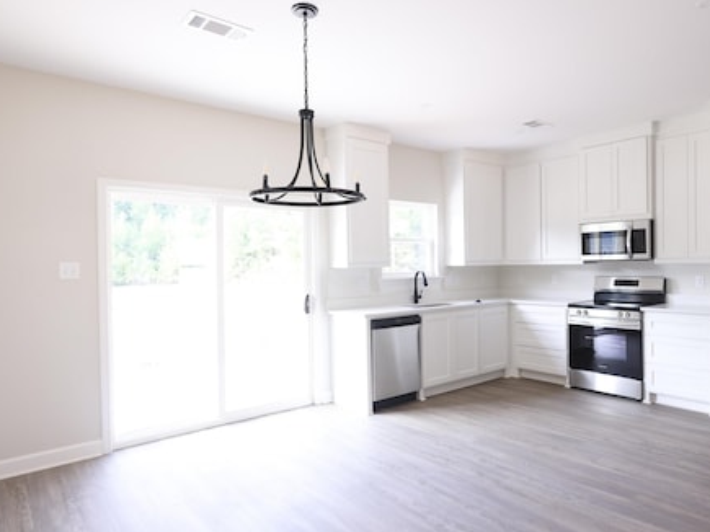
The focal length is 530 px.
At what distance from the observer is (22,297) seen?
12.1ft

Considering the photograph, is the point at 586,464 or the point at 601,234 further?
the point at 601,234

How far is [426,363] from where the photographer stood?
5.29 m

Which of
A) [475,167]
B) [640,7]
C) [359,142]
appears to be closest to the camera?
[640,7]

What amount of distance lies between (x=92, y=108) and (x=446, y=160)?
374cm

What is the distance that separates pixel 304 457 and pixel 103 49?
2970 mm

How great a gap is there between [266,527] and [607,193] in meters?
4.49

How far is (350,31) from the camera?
123 inches

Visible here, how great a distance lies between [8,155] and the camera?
3.68 m

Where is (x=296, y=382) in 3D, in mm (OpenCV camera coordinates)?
(-553, 1131, 5116)

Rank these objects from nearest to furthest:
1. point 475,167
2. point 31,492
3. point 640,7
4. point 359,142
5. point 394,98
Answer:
point 640,7 < point 31,492 < point 394,98 < point 359,142 < point 475,167

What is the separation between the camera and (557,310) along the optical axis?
5.57 meters

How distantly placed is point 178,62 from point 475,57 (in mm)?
1965

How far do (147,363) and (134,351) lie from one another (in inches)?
5.6

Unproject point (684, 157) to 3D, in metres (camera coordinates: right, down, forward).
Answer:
(3.08, -1.01, 4.72)

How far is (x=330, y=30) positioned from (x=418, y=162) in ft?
10.2

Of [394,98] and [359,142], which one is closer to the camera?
[394,98]

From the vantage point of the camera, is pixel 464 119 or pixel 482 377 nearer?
pixel 464 119

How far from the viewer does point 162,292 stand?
439cm

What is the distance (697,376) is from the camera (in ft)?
14.4

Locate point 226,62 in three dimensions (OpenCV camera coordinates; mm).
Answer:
(-841, -1342, 3605)

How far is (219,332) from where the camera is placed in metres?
4.60

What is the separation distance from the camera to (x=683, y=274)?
5050 mm
